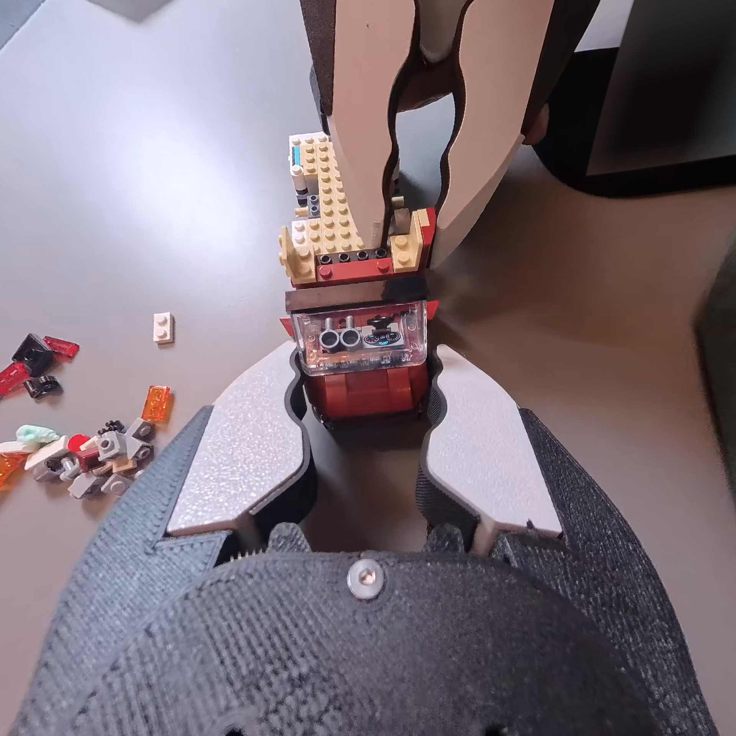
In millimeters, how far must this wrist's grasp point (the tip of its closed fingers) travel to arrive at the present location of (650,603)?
115

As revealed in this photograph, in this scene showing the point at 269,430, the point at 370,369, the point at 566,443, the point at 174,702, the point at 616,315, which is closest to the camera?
the point at 174,702

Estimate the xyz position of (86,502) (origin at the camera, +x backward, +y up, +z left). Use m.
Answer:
(-0.137, -0.060, 0.125)

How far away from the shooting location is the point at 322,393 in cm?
12.0

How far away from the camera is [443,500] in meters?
0.069

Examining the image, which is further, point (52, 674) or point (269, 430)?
point (269, 430)

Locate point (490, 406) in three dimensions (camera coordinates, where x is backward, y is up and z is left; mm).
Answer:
(-92, -11, -37)

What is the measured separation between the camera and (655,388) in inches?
6.57

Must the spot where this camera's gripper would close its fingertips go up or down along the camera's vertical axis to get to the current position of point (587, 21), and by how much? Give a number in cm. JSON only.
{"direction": "up", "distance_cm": 9.9}

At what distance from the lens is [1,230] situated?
180mm

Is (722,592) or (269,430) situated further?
(722,592)

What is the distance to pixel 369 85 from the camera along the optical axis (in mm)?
109

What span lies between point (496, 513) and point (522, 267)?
0.169 metres

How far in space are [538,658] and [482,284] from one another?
0.569 ft

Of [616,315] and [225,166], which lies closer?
[616,315]

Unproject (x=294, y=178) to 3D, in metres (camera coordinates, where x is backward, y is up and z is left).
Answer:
(-0.164, 0.101, 0.039)

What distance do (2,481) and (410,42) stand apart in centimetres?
23.8

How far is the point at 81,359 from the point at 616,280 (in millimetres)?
304

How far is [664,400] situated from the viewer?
16.5cm

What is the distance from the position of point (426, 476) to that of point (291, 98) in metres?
0.283

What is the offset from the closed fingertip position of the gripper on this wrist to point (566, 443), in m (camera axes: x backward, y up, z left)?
(-0.011, -0.047, -0.100)

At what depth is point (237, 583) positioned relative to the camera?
0.161 feet

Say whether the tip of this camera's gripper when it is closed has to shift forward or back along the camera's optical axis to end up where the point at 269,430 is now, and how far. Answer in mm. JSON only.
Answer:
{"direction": "back", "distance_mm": 61}

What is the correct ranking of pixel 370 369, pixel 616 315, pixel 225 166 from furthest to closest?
pixel 225 166, pixel 616 315, pixel 370 369

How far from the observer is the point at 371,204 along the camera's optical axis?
126 mm

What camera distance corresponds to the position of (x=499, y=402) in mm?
94

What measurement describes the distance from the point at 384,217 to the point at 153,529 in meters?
0.126
